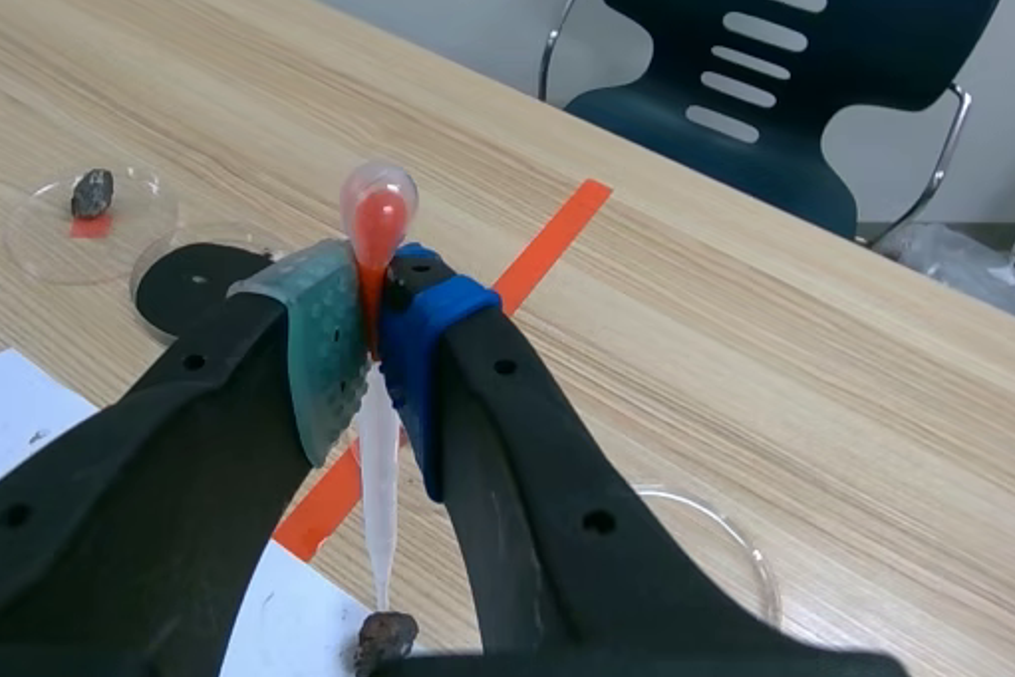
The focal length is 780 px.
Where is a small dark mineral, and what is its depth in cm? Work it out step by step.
Location: (388, 634)
Endpoints: (358, 645), (412, 645)
Apparent size = 412 - 358 = 54 px
Physical size ≈ 2.0 cm
Depth = focal length × physical size / apparent size = 780 × 2.0 / 54 = 28.9 cm
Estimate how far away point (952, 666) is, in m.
0.33
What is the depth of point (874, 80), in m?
0.98
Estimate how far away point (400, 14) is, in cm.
116.9
